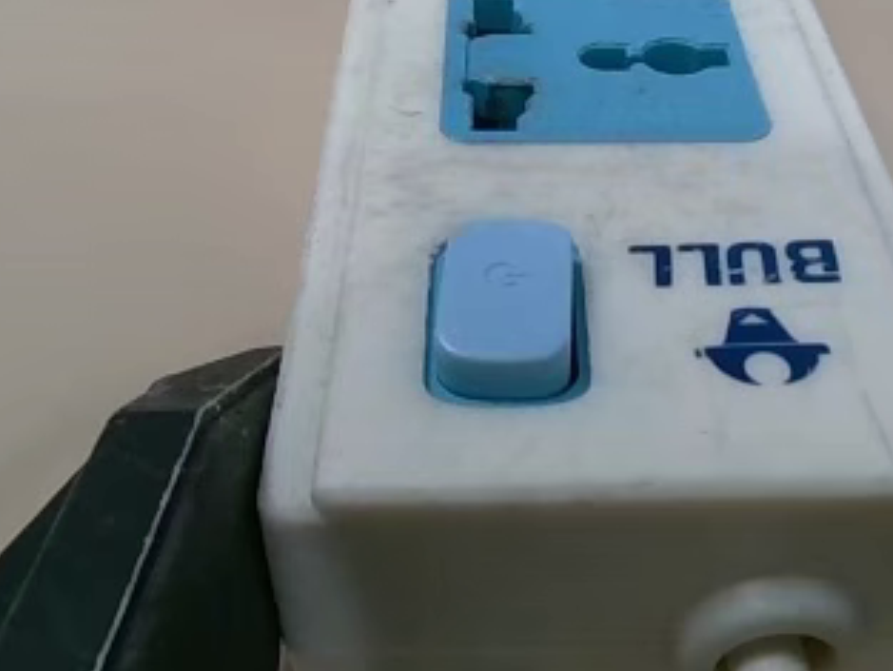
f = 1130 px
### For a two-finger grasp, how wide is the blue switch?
about 1.0 centimeters

